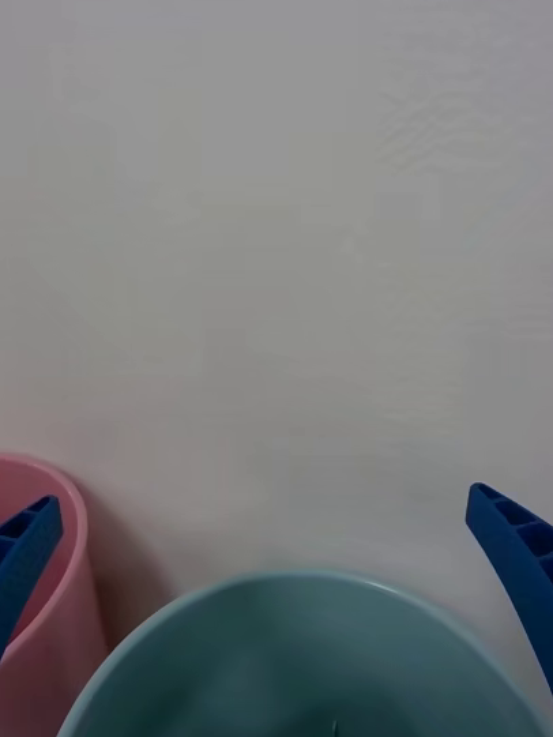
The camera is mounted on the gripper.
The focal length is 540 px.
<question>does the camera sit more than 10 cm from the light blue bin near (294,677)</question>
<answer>yes</answer>
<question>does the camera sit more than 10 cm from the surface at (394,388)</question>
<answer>yes</answer>
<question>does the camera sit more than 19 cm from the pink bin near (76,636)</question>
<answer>yes</answer>
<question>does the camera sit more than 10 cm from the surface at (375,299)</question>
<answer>yes</answer>
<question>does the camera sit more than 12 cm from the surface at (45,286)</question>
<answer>yes</answer>
